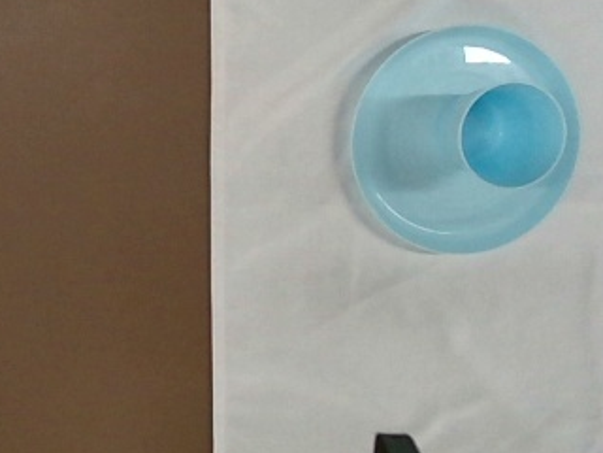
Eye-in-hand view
Judge whether the spot at [238, 248] lies more than 1.2 m away from the camera. Answer yes or no. No
What's the depth to the spot at [586, 240]? In m, please. Leave out the unit. 0.653
Tell me how far it is between the spot at [238, 248] and the spot at [276, 53]. In m, please. Leave out the unit. 0.163
Camera distance of the spot at [242, 393]? In m, please. Leave out the unit. 0.642
What's the depth to the spot at [276, 53]? In m, please. Leave out the unit. 0.588
Let me know the depth of the spot at [272, 223]. In m, please. Leave out the unit. 0.615
How far into the scene is the spot at [470, 367], counting from the camera? In m, please. Leave out the unit. 0.663
